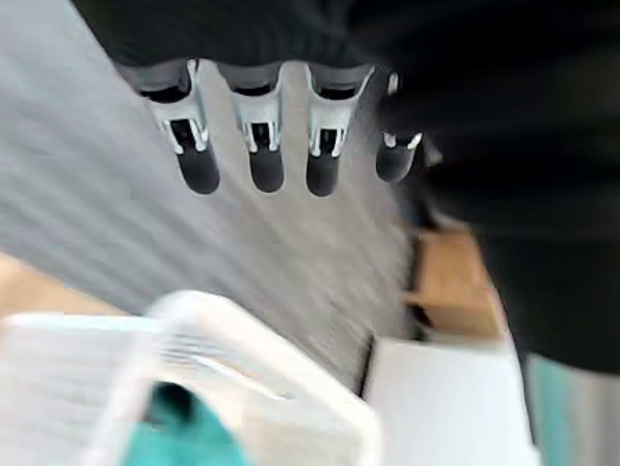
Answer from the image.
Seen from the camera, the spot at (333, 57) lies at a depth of 8.9 cm.
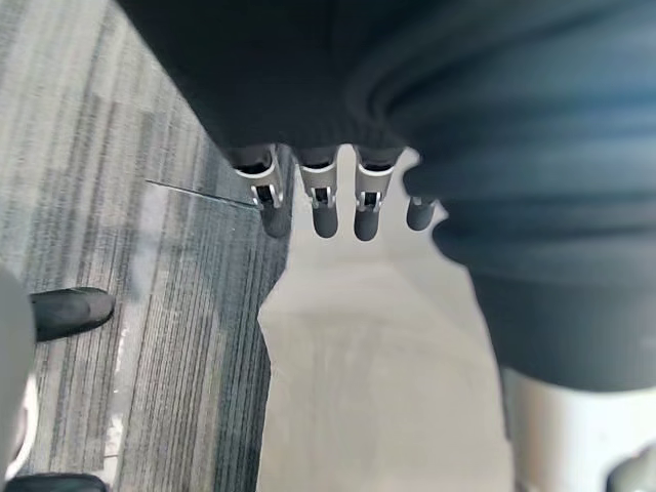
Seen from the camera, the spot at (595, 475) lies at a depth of 6.4 cm.
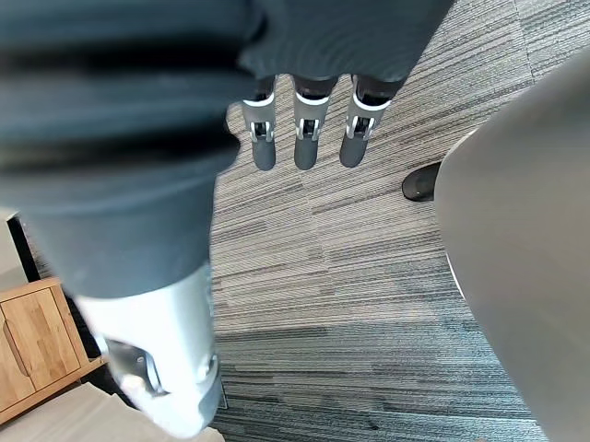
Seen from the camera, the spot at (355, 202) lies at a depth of 62.0 cm.
